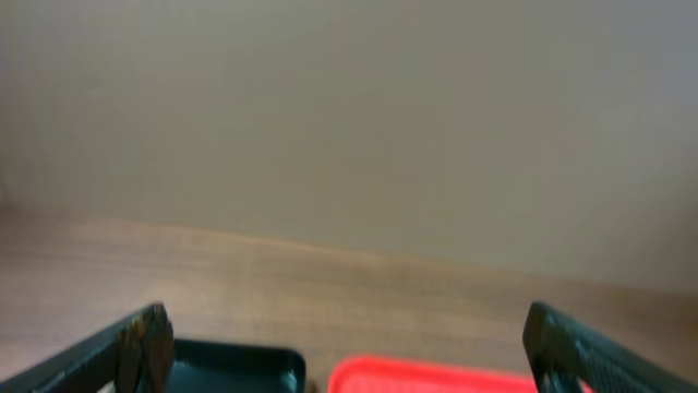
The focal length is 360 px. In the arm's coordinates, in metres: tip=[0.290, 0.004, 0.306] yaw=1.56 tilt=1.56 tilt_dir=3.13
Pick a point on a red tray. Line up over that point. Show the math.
Red tray: at (366, 374)
Spot straight below the gripper: below the picture
Gap right in the picture ≈ 0.077 m
Gap up in the picture ≈ 0.220 m
Picture right, in the arm's axes = (cos(yaw), sin(yaw)) = (cos(1.56), sin(1.56)) = (0.011, 1.000)
Picture up, in the arm's axes = (-sin(yaw), cos(yaw)) = (-1.000, 0.011)
Move = gap right * picture right + gap up * picture up = 0.077 * (0.011, 1.000) + 0.220 * (-1.000, 0.011) = (-0.219, 0.079) m
New position = tip + move = (0.290, 0.004) + (-0.219, 0.079) = (0.071, 0.083) m
Distance to move = sqrt((-0.219)^2 + 0.079^2) = 0.233 m
Lined up already (within 0.02 m)? 0.233 >= 0.02, so no
